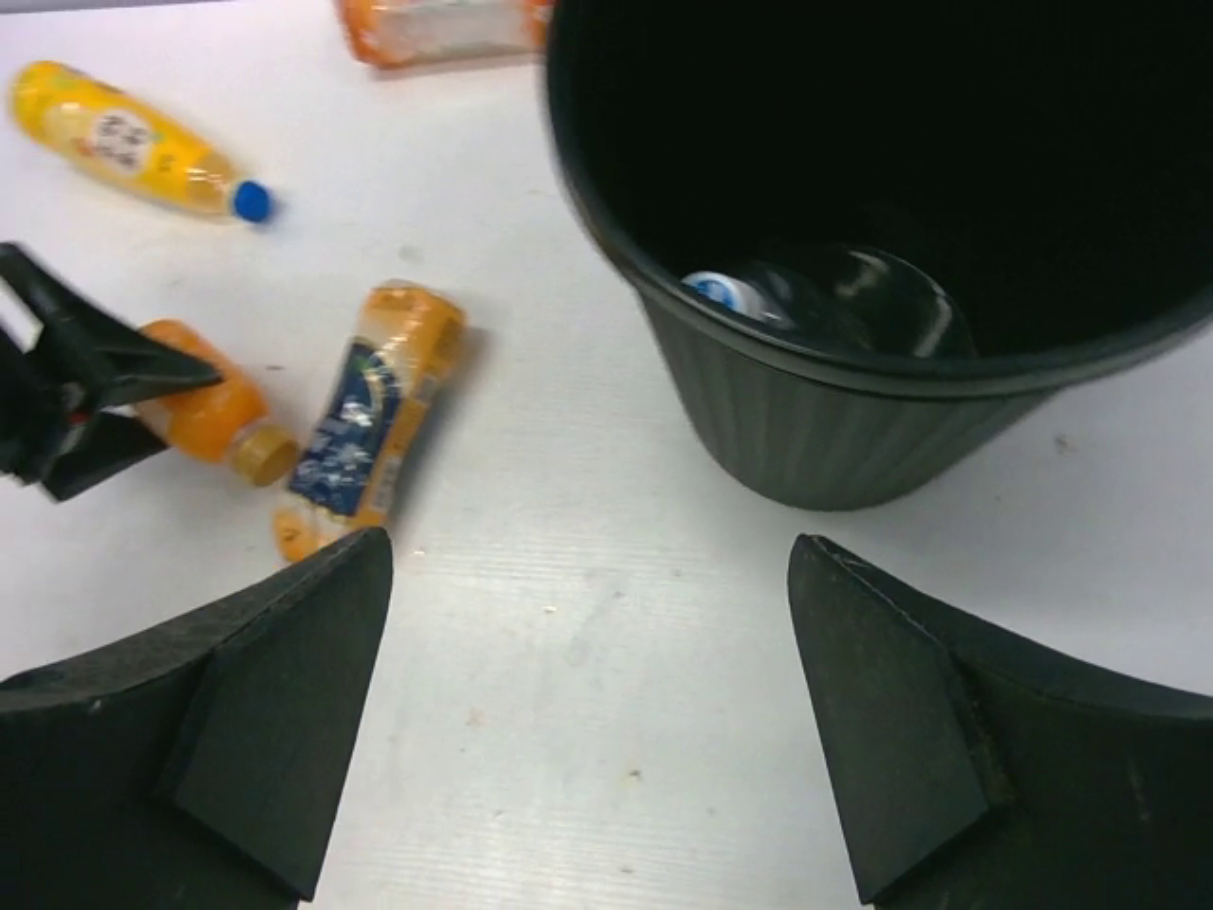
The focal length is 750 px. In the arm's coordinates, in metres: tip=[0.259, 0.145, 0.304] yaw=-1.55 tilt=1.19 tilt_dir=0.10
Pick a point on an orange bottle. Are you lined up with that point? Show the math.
Orange bottle: at (199, 406)
Where the gripper would land, going straight down: (689, 642)
Error right in the image ≈ -0.284 m
Error up in the image ≈ 0.135 m
Image right, in the arm's axes = (cos(yaw), sin(yaw)) = (cos(-1.55), sin(-1.55)) = (0.021, -1.000)
Image up, in the arm's axes = (-sin(yaw), cos(yaw)) = (1.000, 0.021)
Move = error right * image right + error up * image up = -0.284 * (0.021, -1.000) + 0.135 * (1.000, 0.021) = (0.129, 0.287) m
New position = tip + move = (0.259, 0.145) + (0.129, 0.287) = (0.388, 0.432) m
Length of the move = sqrt(0.129^2 + 0.287^2) = 0.315 m
Lined up (within 0.02 m)? 0.315 >= 0.02, so no
